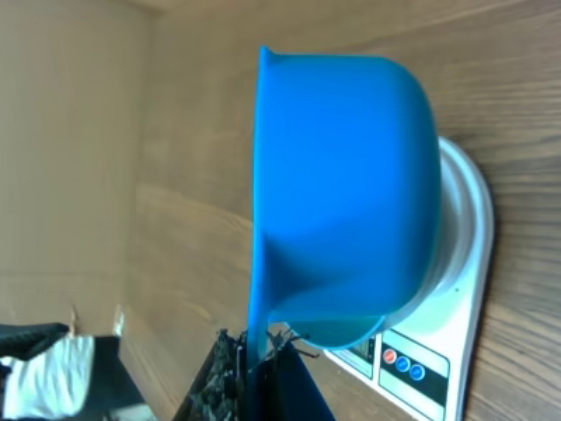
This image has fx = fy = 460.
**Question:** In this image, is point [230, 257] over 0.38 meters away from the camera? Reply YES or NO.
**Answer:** YES

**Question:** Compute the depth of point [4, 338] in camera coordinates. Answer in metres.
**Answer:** The camera is 0.367 meters from point [4, 338].

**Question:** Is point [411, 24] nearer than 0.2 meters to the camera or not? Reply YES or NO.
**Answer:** NO

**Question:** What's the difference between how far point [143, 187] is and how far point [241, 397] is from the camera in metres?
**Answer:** Around 0.948 meters, I think.

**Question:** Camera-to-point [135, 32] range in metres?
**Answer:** 0.994 meters or so.

